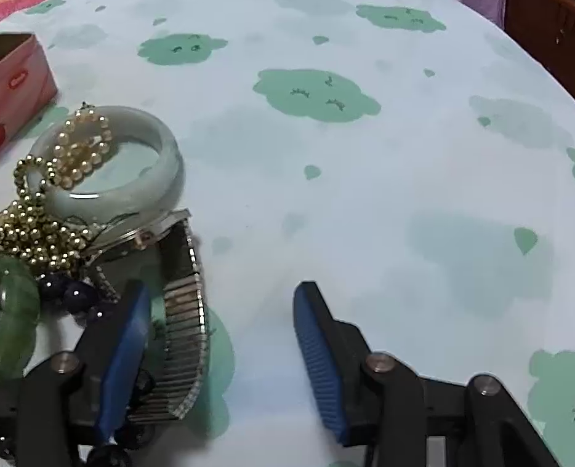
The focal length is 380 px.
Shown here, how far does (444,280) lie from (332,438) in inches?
2.70

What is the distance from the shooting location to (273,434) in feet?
0.347

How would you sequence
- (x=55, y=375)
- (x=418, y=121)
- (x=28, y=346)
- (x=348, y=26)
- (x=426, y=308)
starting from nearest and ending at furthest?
1. (x=55, y=375)
2. (x=28, y=346)
3. (x=426, y=308)
4. (x=418, y=121)
5. (x=348, y=26)

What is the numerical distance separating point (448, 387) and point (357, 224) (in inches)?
3.20

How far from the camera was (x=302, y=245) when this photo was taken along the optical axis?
145 mm

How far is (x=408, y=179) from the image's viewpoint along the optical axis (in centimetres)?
16.1

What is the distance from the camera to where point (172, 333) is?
12.3 cm

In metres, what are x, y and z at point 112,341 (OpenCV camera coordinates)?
(-0.041, 0.027, 0.082)

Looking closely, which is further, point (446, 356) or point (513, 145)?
point (513, 145)

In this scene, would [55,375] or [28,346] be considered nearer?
[55,375]

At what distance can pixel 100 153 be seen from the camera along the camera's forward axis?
170 mm

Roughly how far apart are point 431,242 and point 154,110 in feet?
0.520

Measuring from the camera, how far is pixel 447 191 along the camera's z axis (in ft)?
0.515

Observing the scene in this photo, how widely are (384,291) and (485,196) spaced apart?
6.8 cm

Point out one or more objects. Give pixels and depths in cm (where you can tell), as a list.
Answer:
- watch band (185, 330)
- green cloud-print cloth (351, 145): 17.4 cm

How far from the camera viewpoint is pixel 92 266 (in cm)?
12.0

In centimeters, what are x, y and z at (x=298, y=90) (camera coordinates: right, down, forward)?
(0.8, -7.8, 19.9)

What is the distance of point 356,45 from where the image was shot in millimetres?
224
